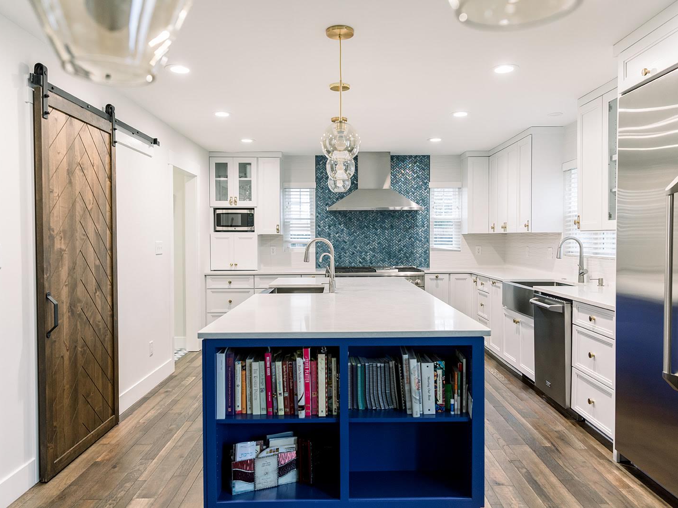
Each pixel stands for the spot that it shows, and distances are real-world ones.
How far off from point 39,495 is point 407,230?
16.6 feet

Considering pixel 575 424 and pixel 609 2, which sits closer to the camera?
pixel 609 2

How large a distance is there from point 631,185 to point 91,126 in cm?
322

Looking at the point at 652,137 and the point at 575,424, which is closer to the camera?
the point at 652,137

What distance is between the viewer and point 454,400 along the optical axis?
2126 mm

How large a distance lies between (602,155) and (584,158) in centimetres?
25

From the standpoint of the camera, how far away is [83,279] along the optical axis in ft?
9.84

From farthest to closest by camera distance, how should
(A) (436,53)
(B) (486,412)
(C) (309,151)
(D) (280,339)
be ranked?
(C) (309,151), (B) (486,412), (A) (436,53), (D) (280,339)

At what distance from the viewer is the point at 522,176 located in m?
5.00

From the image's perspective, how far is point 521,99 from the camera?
3840mm

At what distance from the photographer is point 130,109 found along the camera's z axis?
3.82m

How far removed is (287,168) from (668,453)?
17.4 ft

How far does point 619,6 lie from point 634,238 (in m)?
1.14

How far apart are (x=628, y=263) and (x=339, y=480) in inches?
71.8

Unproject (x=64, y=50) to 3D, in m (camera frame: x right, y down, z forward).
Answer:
(-0.16, -0.12, 0.28)

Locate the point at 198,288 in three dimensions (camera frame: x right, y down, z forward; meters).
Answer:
(-1.66, 0.41, 5.70)

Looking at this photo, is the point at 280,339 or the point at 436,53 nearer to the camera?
the point at 280,339

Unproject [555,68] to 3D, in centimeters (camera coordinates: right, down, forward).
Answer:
(141, -121, 312)

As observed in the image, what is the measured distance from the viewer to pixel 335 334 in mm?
2036

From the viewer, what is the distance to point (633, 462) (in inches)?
98.3

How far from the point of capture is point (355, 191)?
6.24 meters

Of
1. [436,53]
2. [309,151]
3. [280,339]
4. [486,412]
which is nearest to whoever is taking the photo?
[280,339]

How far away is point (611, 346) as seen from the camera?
2828 mm
